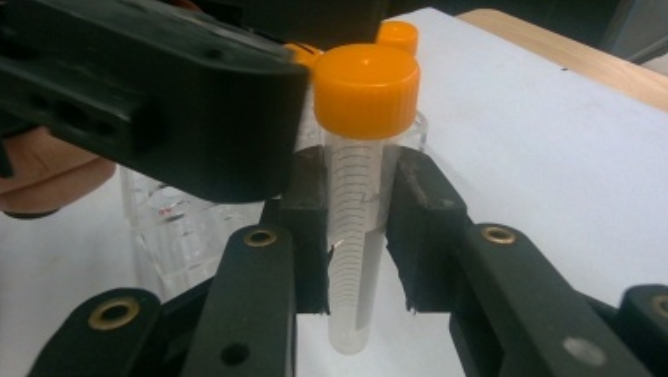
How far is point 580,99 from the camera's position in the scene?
0.33 metres

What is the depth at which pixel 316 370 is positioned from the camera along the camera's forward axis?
185 millimetres

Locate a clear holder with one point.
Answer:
(175, 224)

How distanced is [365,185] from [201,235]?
5.46 inches

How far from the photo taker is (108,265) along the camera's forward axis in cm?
23.4

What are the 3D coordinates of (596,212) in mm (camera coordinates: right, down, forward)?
(168, 15, 246)

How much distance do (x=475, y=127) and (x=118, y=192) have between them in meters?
0.28

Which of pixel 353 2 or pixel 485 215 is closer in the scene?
pixel 353 2

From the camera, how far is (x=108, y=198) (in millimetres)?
275

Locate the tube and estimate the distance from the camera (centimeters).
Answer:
[362,191], 7.8 centimeters

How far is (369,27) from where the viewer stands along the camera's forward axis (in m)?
0.10

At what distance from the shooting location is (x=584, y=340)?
0.155ft

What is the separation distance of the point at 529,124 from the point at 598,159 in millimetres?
57

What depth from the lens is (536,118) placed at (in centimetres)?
31.9

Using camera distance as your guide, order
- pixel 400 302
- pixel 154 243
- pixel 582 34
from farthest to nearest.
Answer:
1. pixel 582 34
2. pixel 400 302
3. pixel 154 243

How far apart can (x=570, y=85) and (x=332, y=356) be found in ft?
1.06

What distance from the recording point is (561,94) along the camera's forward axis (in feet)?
1.12

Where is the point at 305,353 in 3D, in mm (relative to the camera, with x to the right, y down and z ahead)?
(-14, 82, 191)

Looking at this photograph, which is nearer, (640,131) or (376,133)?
(376,133)
